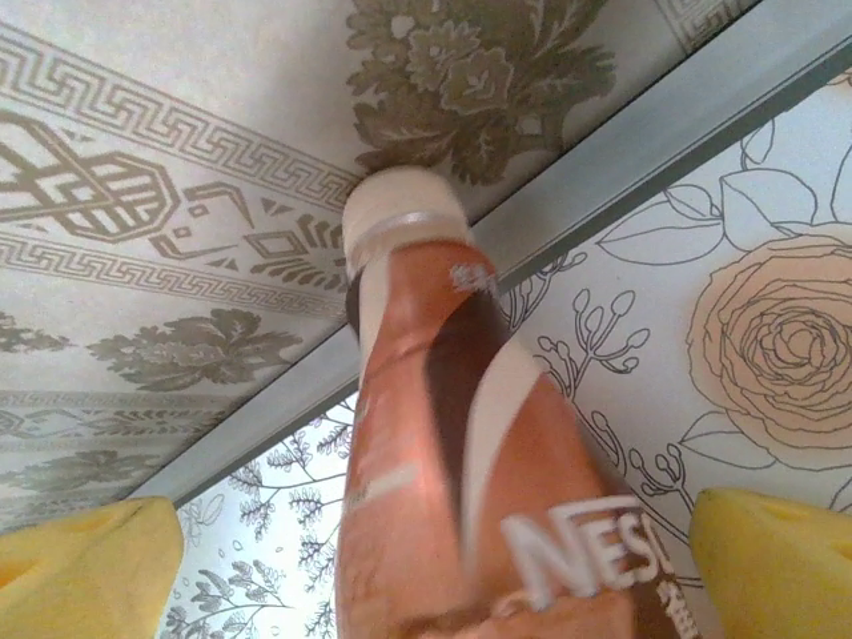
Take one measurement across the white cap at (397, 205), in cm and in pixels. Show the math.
Real span ~ 2.9 cm
Edge pixels: (342, 221), (452, 191)
Span in the image = sqrt((452 - 342)**2 + (221 - 191)**2) = 114 px
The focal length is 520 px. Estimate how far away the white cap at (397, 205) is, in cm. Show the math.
Distance from the camera = focal length * real span / span in the image = 520 * 2.9 / 114 = 13.2 cm
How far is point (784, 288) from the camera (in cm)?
9.4
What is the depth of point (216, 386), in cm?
22.3
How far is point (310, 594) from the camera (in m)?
0.172
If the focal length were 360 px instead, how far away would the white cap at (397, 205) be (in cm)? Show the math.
Distance from the camera = focal length * real span / span in the image = 360 * 2.9 / 114 = 9.2 cm
